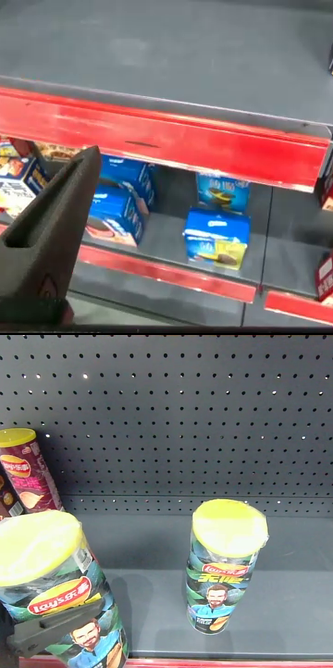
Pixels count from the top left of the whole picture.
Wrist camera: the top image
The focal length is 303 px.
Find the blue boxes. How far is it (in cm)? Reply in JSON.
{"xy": [217, 236], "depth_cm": 47.7}
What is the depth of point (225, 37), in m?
0.261
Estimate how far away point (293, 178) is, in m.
0.223
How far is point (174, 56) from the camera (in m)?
0.249
